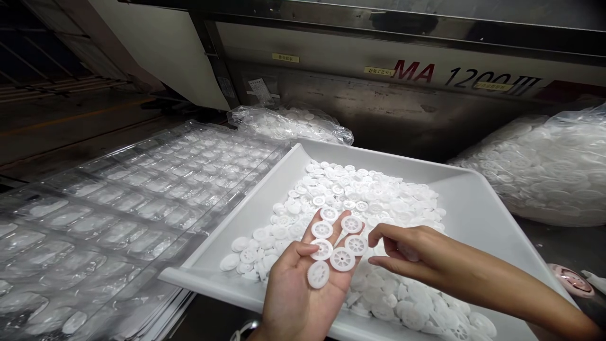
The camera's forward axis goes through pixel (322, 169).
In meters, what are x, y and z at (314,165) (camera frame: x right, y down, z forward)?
(-0.024, -0.015, 0.437)

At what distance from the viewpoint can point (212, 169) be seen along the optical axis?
1.123ft

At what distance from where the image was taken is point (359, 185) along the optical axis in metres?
0.376

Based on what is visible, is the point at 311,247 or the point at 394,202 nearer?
the point at 311,247

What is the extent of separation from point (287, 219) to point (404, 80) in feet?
1.730

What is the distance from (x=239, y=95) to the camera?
1.693 feet

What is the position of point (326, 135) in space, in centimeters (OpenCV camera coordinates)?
(1.2, -12.5, 42.0)

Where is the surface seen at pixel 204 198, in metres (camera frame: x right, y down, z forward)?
(-0.224, 0.073, 0.290)

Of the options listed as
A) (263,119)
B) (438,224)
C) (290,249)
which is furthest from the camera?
(263,119)

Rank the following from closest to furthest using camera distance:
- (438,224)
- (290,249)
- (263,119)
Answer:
(290,249) < (438,224) < (263,119)

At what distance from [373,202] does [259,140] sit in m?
0.386

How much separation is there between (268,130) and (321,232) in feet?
1.244

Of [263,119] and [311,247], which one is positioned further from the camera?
[263,119]

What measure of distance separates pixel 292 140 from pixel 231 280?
0.388 meters

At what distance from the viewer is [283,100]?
496 mm

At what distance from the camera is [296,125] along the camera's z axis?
1.317 feet

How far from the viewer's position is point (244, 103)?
0.533 m

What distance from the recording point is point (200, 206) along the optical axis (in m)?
0.281

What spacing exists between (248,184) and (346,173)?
0.247 m

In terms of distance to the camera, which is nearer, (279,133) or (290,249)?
(290,249)

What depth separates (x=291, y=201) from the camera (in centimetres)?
33.9

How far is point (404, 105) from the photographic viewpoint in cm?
43.6

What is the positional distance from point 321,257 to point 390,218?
197 mm
